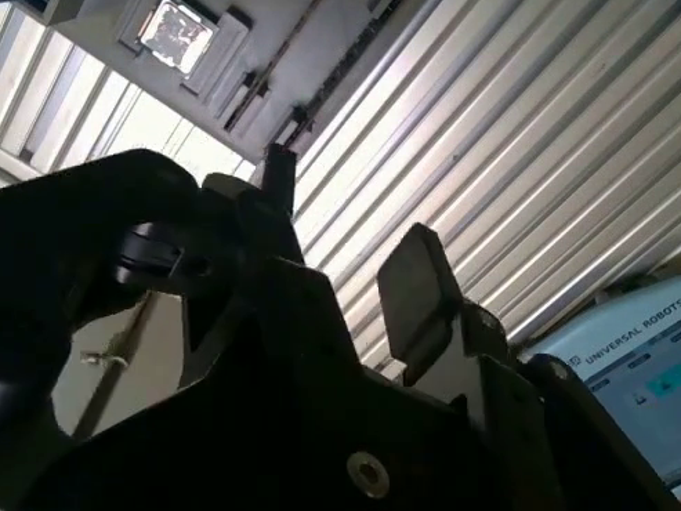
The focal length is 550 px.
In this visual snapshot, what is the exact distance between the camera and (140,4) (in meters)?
0.299

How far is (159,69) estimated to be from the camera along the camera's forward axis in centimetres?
32.2

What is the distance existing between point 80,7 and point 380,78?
0.183 metres

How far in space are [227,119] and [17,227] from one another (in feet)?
0.874

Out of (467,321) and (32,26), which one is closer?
(467,321)

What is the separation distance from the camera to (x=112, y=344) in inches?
22.42

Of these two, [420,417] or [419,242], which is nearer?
[420,417]

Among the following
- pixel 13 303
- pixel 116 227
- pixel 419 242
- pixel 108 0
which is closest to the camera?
pixel 13 303

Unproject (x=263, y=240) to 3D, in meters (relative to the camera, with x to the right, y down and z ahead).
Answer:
(-0.016, -0.003, 0.111)

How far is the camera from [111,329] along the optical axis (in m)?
0.581

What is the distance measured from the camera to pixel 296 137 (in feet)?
1.093

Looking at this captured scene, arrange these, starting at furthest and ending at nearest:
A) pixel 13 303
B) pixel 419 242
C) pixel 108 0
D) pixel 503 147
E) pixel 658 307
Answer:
pixel 658 307 > pixel 503 147 > pixel 108 0 > pixel 419 242 > pixel 13 303

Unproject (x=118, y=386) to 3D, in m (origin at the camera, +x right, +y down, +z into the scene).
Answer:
(-0.218, 0.128, 0.533)

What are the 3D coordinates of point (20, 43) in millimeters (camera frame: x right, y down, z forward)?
(-199, -132, 325)

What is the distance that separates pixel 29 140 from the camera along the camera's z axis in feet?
1.171

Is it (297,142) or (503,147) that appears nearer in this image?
(297,142)

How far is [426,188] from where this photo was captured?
37.9 cm

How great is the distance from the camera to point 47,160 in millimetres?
365

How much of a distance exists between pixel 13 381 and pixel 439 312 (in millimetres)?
85

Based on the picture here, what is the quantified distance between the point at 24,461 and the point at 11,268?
2.6 centimetres

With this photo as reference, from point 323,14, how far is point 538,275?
24.6 centimetres

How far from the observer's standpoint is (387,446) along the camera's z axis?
0.073m

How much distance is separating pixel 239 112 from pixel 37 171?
160 mm
